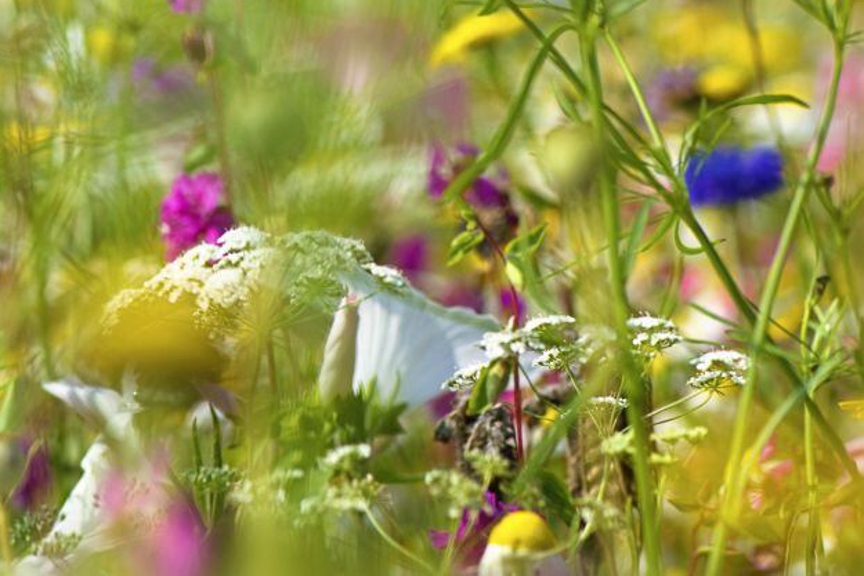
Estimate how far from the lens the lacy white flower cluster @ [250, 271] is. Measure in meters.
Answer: Its depth is about 0.690 meters.
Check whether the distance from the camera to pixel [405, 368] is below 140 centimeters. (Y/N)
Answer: Y
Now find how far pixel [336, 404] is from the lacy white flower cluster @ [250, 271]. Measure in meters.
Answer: Looks like 0.053 meters.
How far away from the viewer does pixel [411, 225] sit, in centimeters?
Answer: Pixel [411, 225] sits about 104.4 centimeters away.
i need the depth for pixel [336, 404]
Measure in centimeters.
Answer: Roughly 71.4 centimeters from the viewpoint.
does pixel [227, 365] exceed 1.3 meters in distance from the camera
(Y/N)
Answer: N
